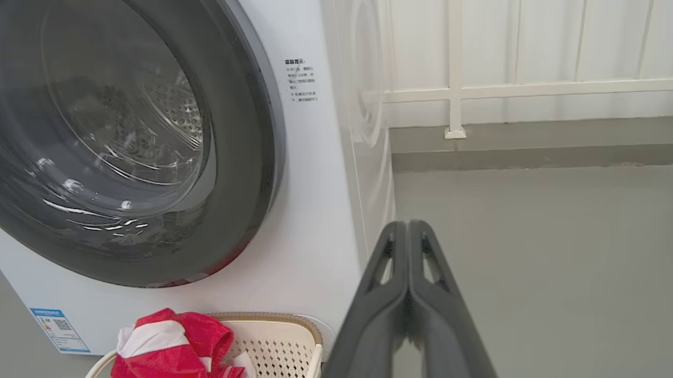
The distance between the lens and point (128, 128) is 23.0in.
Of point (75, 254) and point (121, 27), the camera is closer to point (121, 27).
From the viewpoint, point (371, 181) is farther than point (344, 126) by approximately 6.4in.
